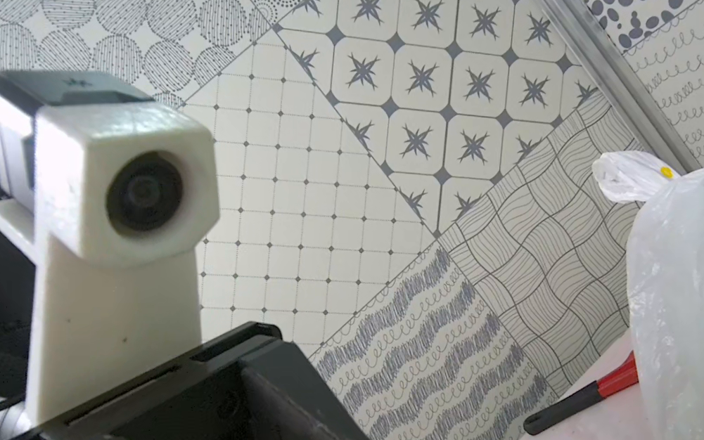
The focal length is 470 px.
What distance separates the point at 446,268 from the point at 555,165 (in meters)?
0.21

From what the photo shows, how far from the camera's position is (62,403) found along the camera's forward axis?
0.442ft

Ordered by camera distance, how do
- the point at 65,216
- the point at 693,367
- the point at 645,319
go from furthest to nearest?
the point at 645,319 > the point at 693,367 > the point at 65,216

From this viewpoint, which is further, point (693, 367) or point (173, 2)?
point (173, 2)

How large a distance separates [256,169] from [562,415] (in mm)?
483

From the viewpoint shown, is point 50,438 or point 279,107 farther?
point 279,107

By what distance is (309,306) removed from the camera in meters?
0.63

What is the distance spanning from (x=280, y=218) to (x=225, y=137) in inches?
4.67

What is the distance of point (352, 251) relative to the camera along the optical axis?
0.64 meters

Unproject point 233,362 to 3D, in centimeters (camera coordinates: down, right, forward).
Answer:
(4.3, -3.8, 15.3)

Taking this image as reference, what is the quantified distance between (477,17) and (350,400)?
1.697ft

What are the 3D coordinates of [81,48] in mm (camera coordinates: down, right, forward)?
(-191, -328, 649)

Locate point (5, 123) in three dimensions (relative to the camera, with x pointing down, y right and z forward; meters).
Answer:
(-0.019, -0.076, 0.117)

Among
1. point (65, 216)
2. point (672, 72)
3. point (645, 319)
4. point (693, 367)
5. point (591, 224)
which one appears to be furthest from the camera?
point (591, 224)

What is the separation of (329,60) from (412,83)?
0.11 m

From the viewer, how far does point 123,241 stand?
12.2cm

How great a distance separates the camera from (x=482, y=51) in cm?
66.8

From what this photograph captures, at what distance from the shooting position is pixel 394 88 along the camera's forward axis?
65.9 cm

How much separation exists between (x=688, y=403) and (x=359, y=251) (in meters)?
0.42

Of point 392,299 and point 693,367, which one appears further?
point 392,299

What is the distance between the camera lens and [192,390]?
0.14 m

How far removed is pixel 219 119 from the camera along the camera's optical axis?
64.7 centimetres

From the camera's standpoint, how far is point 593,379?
0.55 meters
